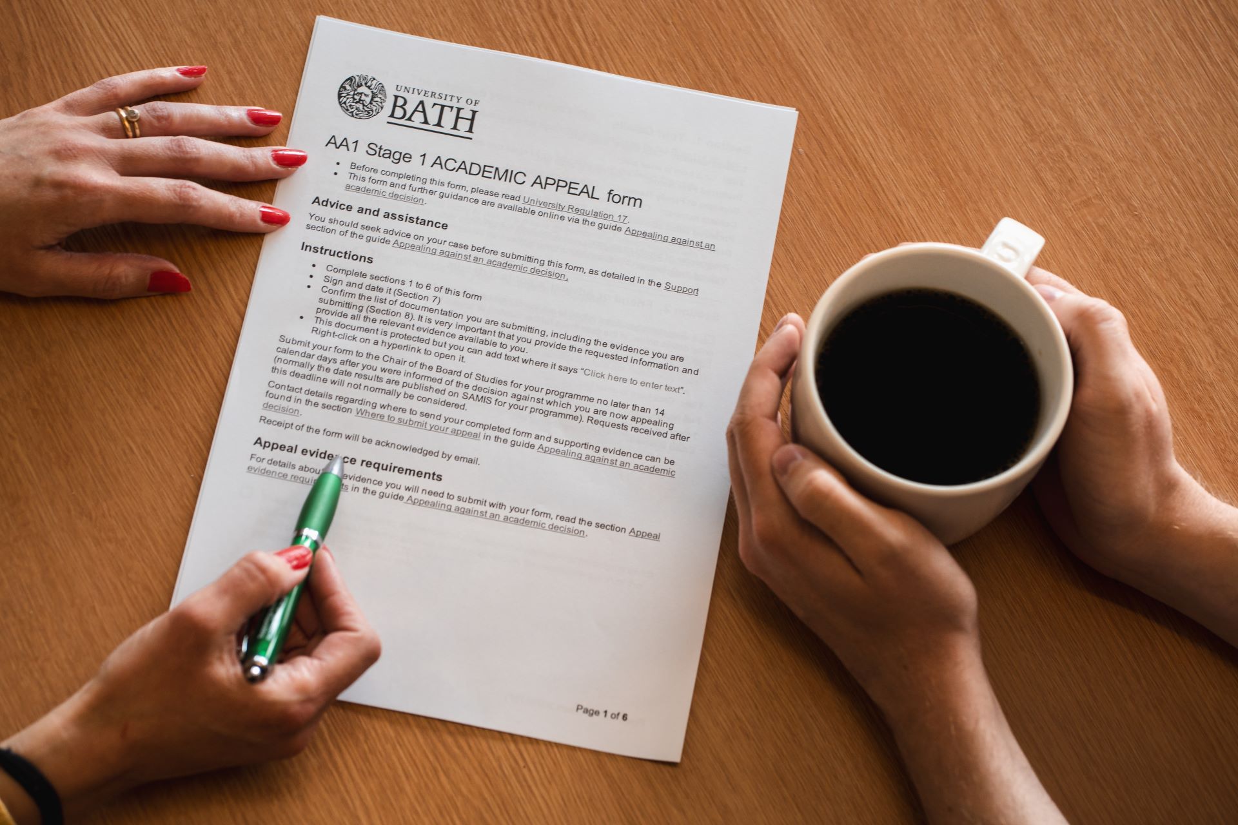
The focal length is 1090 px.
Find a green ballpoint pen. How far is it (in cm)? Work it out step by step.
Location: (285, 605)
Endpoints: (250, 679), (340, 459)
Span in pixels = √((340 − 250)² + (679 − 459)²) = 238 px
Physical span ≈ 9.0 cm
Depth = focal length × physical span / span in pixels = 1090 × 9.0 / 238 = 41.2 cm
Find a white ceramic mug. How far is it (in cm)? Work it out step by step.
Location: (984, 290)
Endpoints: (903, 510), (1004, 218)
Span in pixels = √((1004 − 903)² + (510 − 218)²) = 309 px
Physical span ≈ 10.8 cm
Depth = focal length × physical span / span in pixels = 1090 × 10.8 / 309 = 38.1 cm
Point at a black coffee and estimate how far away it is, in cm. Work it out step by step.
Location: (928, 386)
Endpoints: (825, 344), (1035, 428)
Span in pixels = √((1035 − 825)² + (428 − 344)²) = 226 px
Physical span ≈ 8.1 cm
Depth = focal length × physical span / span in pixels = 1090 × 8.1 / 226 = 39.1 cm
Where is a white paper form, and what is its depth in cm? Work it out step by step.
Location: (508, 376)
Endpoints: (501, 55), (514, 729)
Span in pixels = √((514 − 501)² + (729 − 55)²) = 674 px
Physical span ≈ 28.4 cm
Depth = focal length × physical span / span in pixels = 1090 × 28.4 / 674 = 45.9 cm
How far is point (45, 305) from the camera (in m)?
0.463
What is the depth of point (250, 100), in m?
0.482
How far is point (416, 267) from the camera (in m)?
0.467
